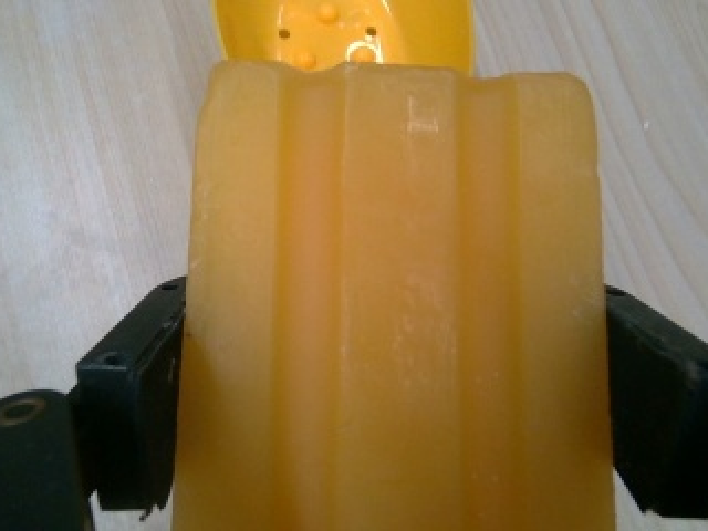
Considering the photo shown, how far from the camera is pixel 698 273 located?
0.671 ft

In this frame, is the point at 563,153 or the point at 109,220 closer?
the point at 563,153

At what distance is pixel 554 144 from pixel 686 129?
0.181 metres

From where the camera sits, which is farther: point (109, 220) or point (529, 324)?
point (109, 220)

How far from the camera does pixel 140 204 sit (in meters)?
0.180

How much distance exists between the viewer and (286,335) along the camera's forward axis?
7.3 cm

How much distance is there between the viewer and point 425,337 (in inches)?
2.85

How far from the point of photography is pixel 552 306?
0.075 meters

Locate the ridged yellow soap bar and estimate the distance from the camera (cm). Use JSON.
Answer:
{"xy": [388, 299], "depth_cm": 7.3}

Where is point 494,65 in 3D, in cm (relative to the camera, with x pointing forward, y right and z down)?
(20.9, 6.0, -8.6)

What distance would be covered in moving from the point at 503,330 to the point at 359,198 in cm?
3.0

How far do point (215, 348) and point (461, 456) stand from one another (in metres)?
0.040

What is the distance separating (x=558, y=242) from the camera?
0.077 meters

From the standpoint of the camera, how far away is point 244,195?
75mm

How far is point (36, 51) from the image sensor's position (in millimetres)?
185

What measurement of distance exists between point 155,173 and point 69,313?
0.199 feet

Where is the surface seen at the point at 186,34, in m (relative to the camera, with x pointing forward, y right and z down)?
(0.195, -0.069, -0.095)
